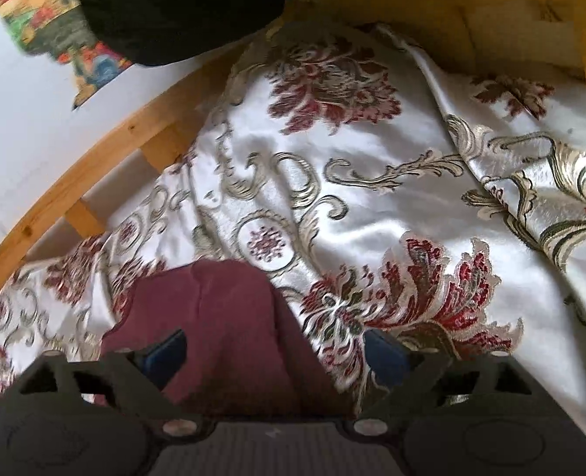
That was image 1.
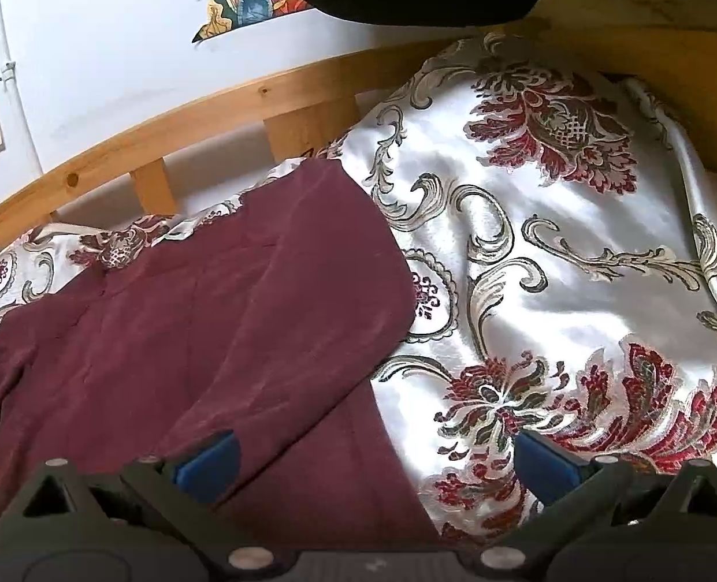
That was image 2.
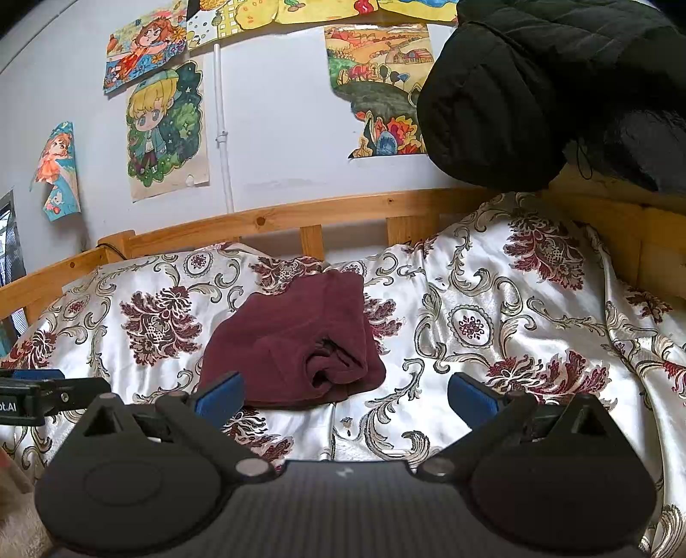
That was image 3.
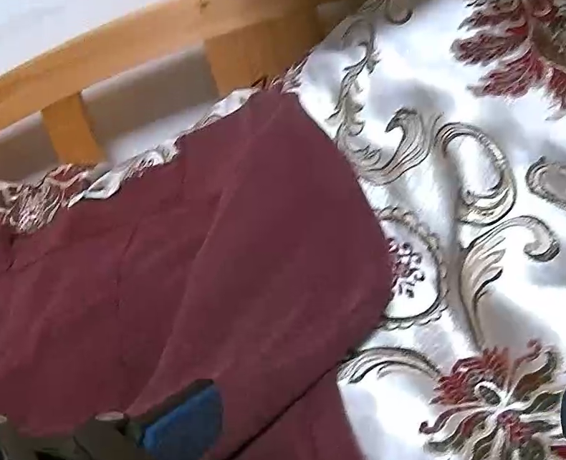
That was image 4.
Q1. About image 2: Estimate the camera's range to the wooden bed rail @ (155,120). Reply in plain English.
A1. 47.5 cm from the camera.

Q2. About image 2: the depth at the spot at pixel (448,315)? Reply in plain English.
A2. Close to 28.4 cm.

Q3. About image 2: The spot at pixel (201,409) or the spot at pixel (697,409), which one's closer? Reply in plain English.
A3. The spot at pixel (697,409) sits closer.

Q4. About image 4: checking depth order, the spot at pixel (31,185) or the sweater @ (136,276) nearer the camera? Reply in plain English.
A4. I'd say the sweater @ (136,276).

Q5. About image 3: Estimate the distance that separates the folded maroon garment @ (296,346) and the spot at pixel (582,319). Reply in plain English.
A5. Roughly 37.8 cm.

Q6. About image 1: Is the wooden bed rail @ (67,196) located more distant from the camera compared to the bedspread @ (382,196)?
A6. Yep

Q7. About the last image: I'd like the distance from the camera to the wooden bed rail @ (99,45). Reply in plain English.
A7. Somewhere near 50.1 cm.

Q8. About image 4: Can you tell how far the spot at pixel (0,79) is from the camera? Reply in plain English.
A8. That's 50.3 cm.

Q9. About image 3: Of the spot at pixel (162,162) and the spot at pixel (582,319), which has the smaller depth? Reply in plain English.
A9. The spot at pixel (582,319) sits closer.

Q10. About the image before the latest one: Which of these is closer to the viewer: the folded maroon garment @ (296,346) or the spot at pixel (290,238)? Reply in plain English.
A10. The folded maroon garment @ (296,346) is nearer the lens.

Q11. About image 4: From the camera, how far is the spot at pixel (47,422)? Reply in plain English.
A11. Roughly 27.8 cm from the viewpoint.

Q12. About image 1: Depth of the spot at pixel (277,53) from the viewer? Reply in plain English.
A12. Estimated at 37.7 cm.

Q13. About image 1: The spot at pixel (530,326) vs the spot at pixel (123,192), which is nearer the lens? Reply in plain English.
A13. The spot at pixel (530,326) is closer.

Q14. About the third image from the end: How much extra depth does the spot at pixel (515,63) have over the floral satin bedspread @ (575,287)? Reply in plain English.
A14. It's 13.0 cm farther away.

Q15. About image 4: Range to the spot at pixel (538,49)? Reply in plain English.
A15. Its depth is about 29.3 cm.

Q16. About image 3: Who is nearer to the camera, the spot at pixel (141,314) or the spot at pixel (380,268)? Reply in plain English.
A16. That's the spot at pixel (141,314).

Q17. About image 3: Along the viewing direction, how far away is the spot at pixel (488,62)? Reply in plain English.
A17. The camera is 32.2 cm from the spot at pixel (488,62).

